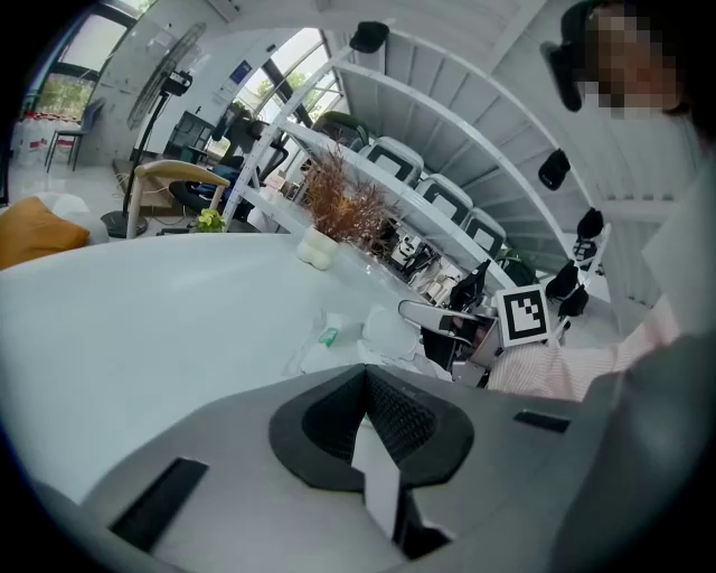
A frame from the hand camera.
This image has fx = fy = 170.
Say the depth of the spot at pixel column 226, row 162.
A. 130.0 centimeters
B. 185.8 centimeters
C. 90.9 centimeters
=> C.
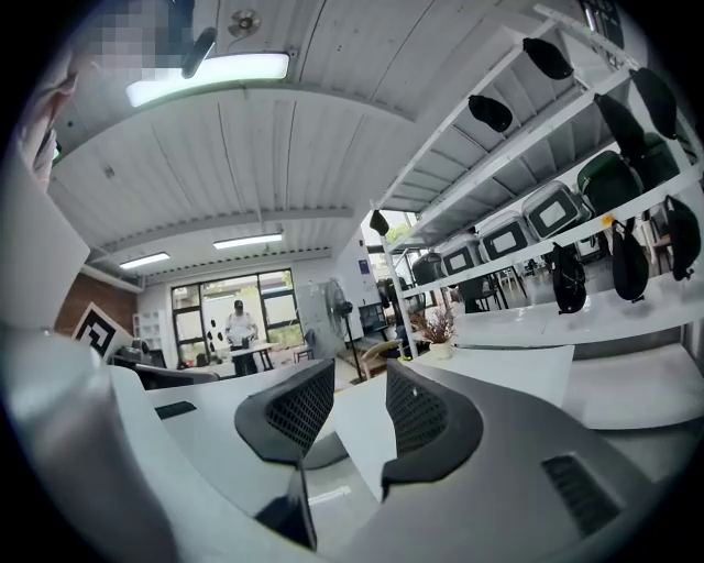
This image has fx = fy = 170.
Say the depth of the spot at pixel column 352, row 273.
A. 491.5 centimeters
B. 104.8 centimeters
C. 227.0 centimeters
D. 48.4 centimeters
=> A.
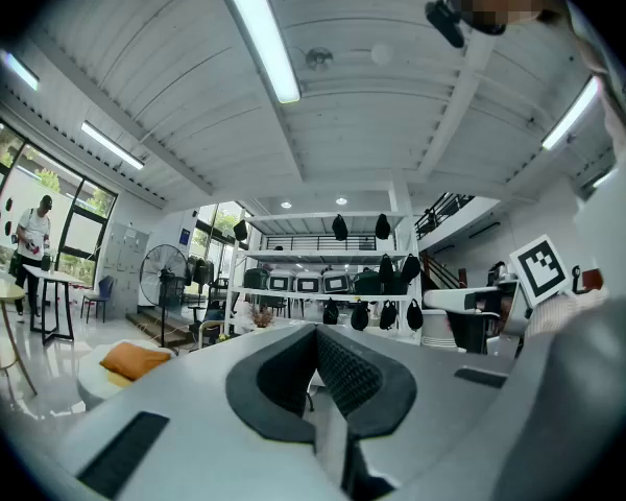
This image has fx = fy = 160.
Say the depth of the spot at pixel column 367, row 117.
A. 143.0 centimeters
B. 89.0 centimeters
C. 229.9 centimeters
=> A.
